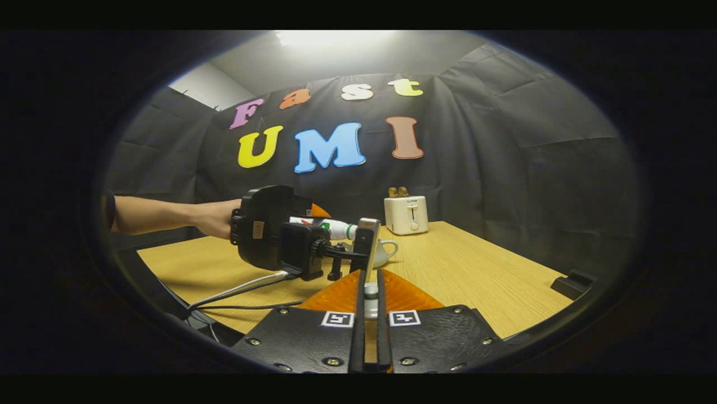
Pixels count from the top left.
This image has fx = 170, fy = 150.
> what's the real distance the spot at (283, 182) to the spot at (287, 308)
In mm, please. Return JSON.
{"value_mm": 865}
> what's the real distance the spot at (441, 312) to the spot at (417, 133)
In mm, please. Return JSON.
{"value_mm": 884}
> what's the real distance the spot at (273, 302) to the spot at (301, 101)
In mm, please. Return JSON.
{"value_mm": 1134}
